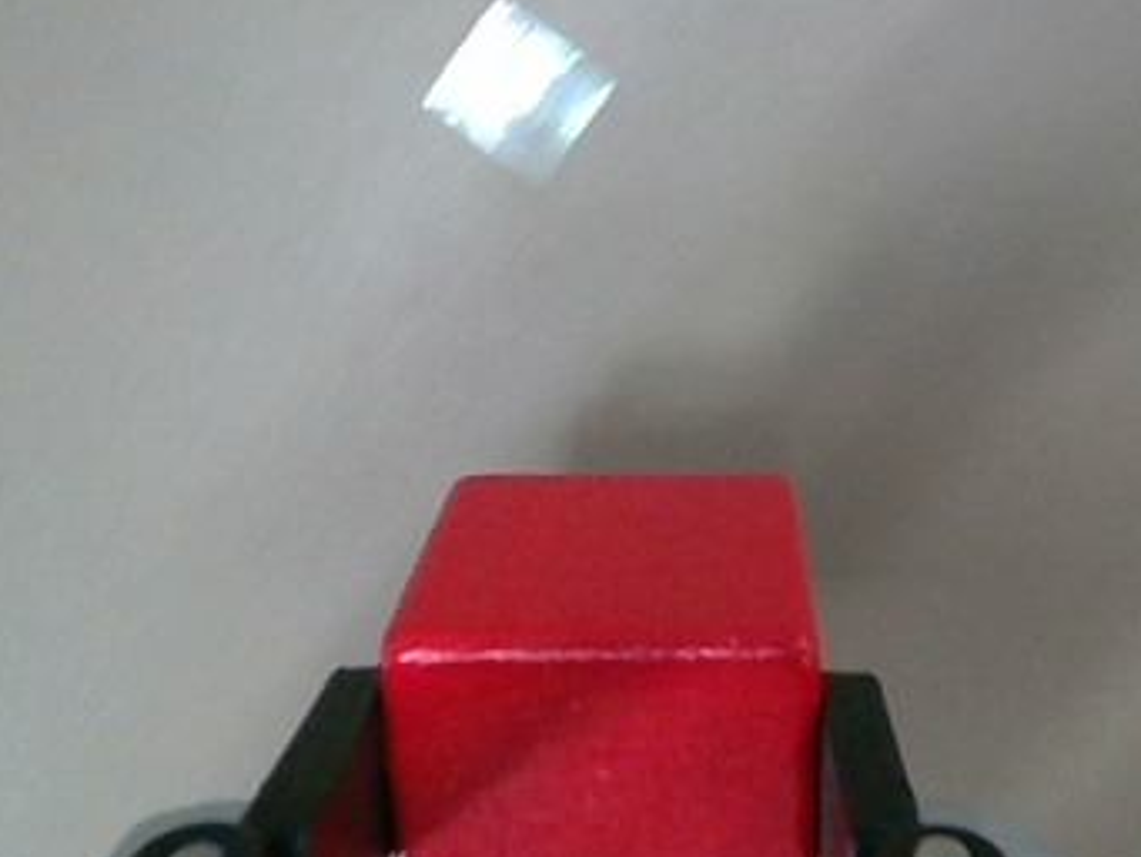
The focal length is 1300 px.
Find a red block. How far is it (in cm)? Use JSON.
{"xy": [600, 651], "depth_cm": 14.1}
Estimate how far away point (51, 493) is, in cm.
26.7
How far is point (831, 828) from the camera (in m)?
0.132
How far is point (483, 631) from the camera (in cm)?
14.4
